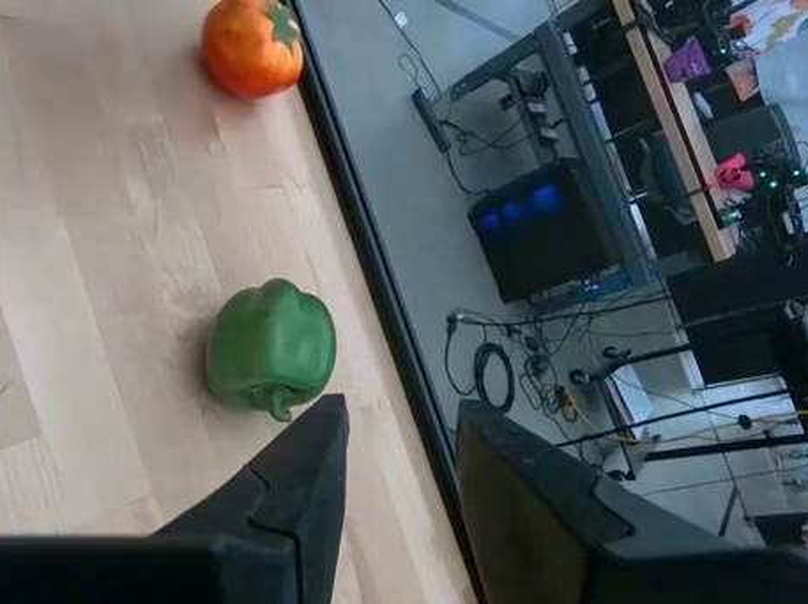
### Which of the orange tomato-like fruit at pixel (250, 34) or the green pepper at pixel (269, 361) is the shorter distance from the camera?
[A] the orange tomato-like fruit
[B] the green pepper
[B] the green pepper

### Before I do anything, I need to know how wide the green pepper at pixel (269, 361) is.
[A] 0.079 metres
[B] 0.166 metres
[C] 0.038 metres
[A] 0.079 metres

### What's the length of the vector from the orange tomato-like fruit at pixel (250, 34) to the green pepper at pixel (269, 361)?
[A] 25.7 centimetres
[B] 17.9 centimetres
[A] 25.7 centimetres

